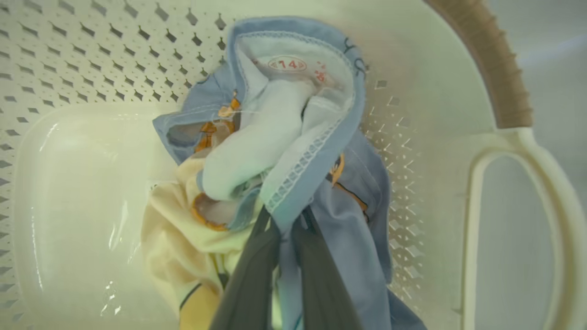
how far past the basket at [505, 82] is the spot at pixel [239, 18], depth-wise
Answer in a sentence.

From the viewpoint, the spot at pixel [239, 18] is farther than the basket at [505, 82] by approximately 2.7 cm.

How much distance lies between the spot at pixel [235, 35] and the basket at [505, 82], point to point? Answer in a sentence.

In the real scene, the spot at pixel [235, 35] and the basket at [505, 82] are separated by 11.0 cm, point to point.

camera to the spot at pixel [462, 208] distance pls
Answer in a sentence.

The picture puts the spot at pixel [462, 208] at a depth of 9.7 cm.

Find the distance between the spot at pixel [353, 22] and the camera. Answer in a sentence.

From the viewpoint of this photo, the spot at pixel [353, 22] is 9.1 cm away.

